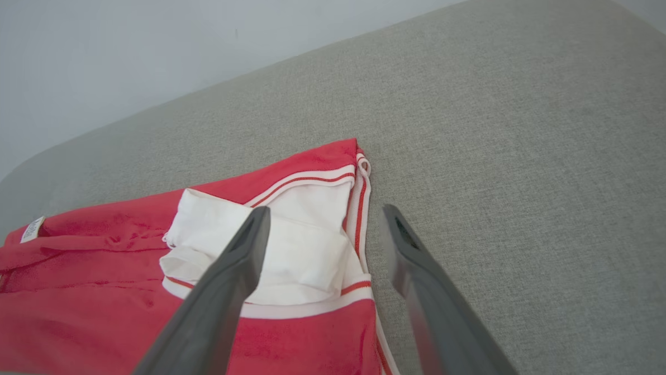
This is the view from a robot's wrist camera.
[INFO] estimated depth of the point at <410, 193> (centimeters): 20.4
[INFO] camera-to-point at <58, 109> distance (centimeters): 62.7
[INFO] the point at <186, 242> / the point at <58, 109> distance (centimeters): 70.8
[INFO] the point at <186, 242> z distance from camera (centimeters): 20.8
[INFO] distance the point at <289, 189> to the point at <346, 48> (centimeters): 23.2
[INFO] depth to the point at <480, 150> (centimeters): 20.9
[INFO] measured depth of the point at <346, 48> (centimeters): 35.6
